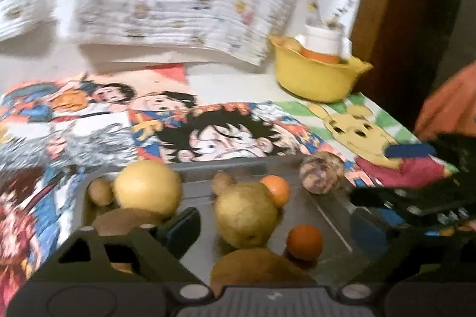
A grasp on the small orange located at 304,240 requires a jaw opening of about 32 millimetres.
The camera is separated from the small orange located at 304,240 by 227 millimetres.
